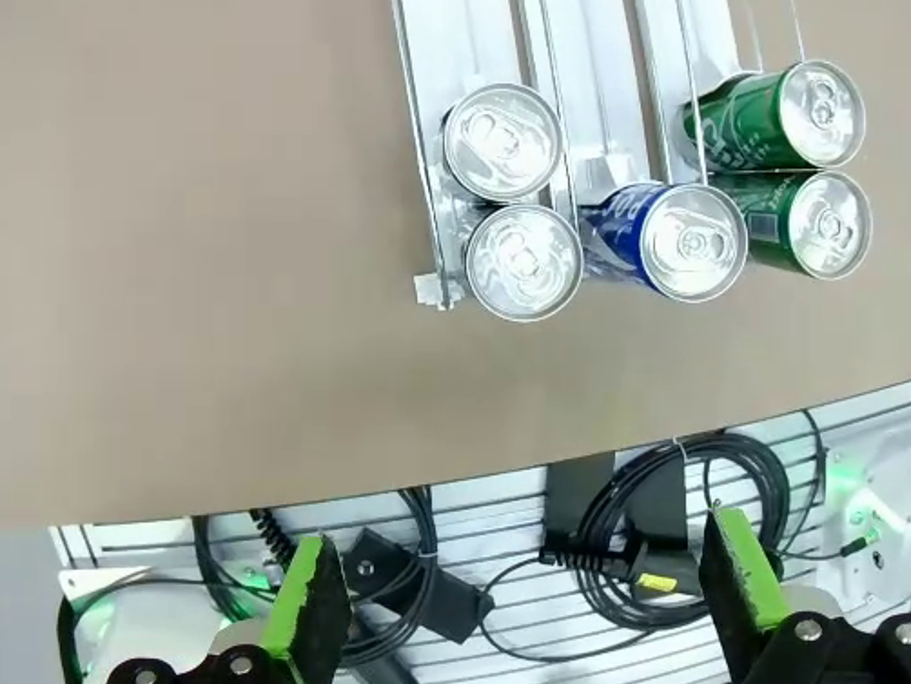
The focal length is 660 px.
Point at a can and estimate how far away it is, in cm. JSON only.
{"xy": [666, 238], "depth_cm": 26.9}
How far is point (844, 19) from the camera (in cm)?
39.1
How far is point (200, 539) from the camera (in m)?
0.559
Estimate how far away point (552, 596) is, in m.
0.630
